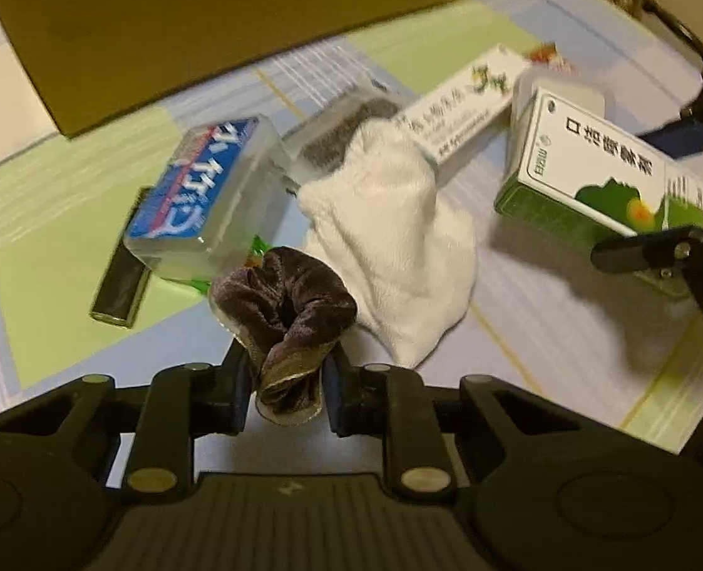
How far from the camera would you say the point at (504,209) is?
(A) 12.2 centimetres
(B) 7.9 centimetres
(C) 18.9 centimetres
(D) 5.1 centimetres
C

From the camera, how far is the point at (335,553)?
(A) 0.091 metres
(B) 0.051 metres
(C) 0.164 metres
B

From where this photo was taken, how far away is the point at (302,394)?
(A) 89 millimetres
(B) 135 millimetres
B

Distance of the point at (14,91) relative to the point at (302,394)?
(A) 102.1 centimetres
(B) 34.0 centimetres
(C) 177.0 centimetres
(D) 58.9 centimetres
B

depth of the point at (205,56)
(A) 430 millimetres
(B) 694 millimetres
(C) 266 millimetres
C

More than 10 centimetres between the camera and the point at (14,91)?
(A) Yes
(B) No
A

